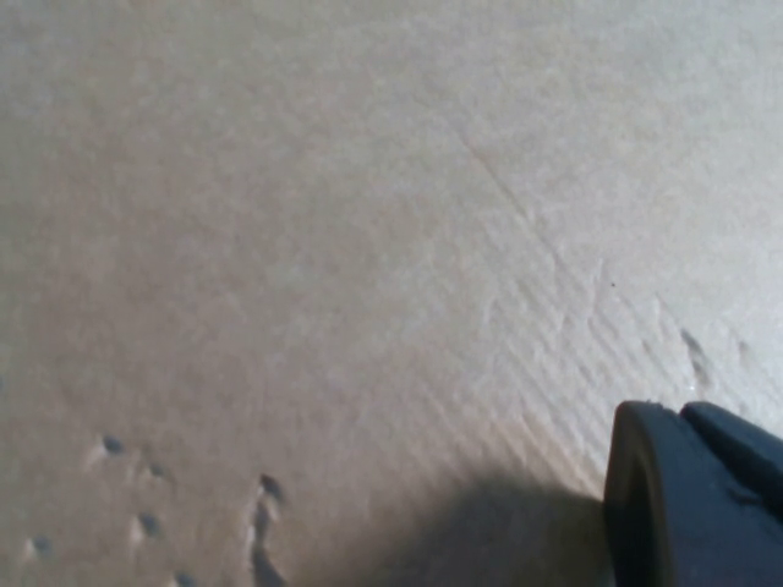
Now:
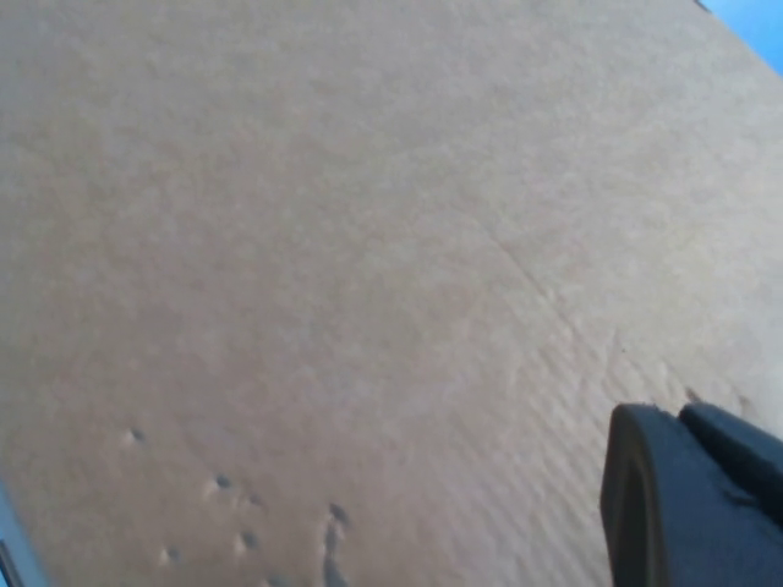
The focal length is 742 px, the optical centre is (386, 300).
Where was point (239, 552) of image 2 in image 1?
[135, 541]
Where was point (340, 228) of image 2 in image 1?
[276, 115]
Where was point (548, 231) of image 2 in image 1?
[529, 137]
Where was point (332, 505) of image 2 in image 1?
[262, 476]
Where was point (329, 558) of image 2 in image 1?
[259, 546]
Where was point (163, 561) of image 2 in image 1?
[27, 556]
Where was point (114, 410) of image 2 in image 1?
out of view
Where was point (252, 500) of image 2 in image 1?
[152, 472]
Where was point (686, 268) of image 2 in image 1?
[680, 189]
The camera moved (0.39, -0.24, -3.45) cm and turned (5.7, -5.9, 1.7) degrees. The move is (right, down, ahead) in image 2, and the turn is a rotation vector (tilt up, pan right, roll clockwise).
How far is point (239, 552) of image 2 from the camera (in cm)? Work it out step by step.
Match in image 1: (135, 541)
Lens distortion: small
With the camera's turn undone = (135, 541) rotated by (-5.7, 5.9, -1.7) degrees = (218, 624)
Shift in y = 624 - 552 = 72 px
Pixels from centre = 624 - 300 = 324 px
Depth = (focal length × move down - pixels from centre × move ahead) / shift = (742 × (-0.24) - 324 × (-3.45)) / 72 = (-178.08 - (-1117.8)) / 72 = 939.72 / 72 = 13.1 cm
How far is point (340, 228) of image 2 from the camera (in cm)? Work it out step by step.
Match in image 1: (276, 115)
Lens distortion: small
With the camera's turn undone = (276, 115) rotated by (-5.7, 5.9, -1.7) degrees = (350, 195)
Shift in y = 195 - 228 = -33 px
Pixels from centre = 195 - 300 = -105 px
Depth = (focal length × move down - pixels from centre × move ahead) / shift = (742 × (-0.24) - (-105) × (-3.45)) / (-33) = (-178.08 - 362.25) / (-33) = -540.33 / (-33) = 16.4 cm
